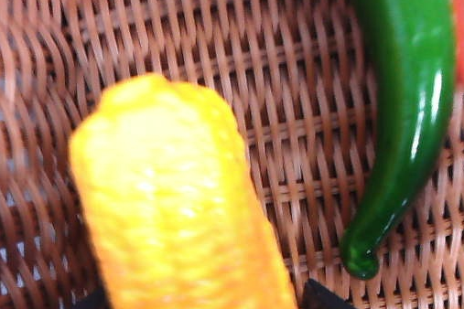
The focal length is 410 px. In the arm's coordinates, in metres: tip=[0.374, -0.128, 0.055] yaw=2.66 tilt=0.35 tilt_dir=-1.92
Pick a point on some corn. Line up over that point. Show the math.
Corn: at (186, 275)
Going straight down, the gripper lands at: (214, 293)
Gap right in the image ≈ -0.006 m
Gap up in the image ≈ 0.011 m
Image right, in the arm's axes = (cos(yaw), sin(yaw)) = (cos(2.66), sin(2.66)) = (-0.886, 0.463)
Image up, in the arm's axes = (-sin(yaw), cos(yaw)) = (-0.463, -0.886)
Move = gap right · image right + gap up · image up = -0.006 · (-0.886, 0.463) + 0.011 · (-0.463, -0.886) = (0.000, -0.013) m
Target = tip + move = (0.374, -0.128) + (0.000, -0.013) = (0.374, -0.141) m
Length of the move = √(0.000² + (-0.013)²) = 0.013 m
Lined up already (within 0.02 m)? 0.013 < 0.02, so yes
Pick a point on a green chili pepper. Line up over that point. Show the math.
Green chili pepper: at (402, 120)
Going straight down, the gripper lands at: (214, 293)
Gap right in the image ≈ 0.054 m
Gap up in the image ≈ 0.051 m
Image right, in the arm's axes = (cos(yaw), sin(yaw)) = (cos(2.66), sin(2.66)) = (-0.886, 0.463)
Image up, in the arm's axes = (-sin(yaw), cos(yaw)) = (-0.463, -0.886)
Move = gap right · image right + gap up · image up = 0.054 · (-0.886, 0.463) + 0.051 · (-0.463, -0.886) = (-0.071, -0.020) m
Target = tip + move = (0.374, -0.128) + (-0.071, -0.020) = (0.303, -0.148) m
Length of the move = √((-0.071)² + (-0.020)²) = 0.074 m
Lined up already (within 0.02 m)? 0.074 ≥ 0.02, so no
